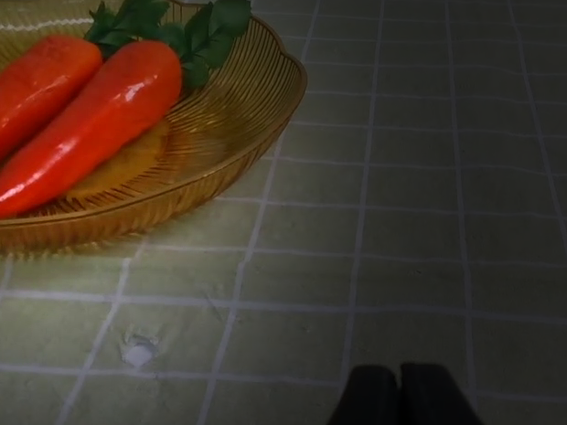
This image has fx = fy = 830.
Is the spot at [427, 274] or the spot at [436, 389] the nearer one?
The spot at [436, 389]
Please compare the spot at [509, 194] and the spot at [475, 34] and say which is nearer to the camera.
The spot at [509, 194]
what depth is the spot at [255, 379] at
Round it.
31 centimetres
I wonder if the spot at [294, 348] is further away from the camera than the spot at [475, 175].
No
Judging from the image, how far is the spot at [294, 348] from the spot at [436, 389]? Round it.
22 centimetres
